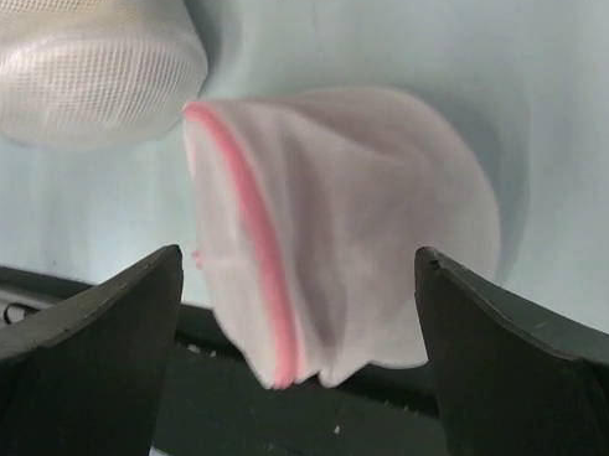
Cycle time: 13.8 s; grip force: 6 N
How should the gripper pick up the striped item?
Pinch a fold of the soft fabric gently and lift slowly so it doesn't snag or slip.
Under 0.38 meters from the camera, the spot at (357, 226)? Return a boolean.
True
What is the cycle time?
The cycle time is 13.8 s.
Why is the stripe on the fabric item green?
The stripe on the fabric item is actually pink, not green.
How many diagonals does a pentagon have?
A pentagon has five diagonals.
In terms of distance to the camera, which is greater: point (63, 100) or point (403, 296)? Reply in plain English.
I'd go with point (63, 100).
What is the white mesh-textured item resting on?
The white mesh-textured item is resting on a pale, smooth surface.
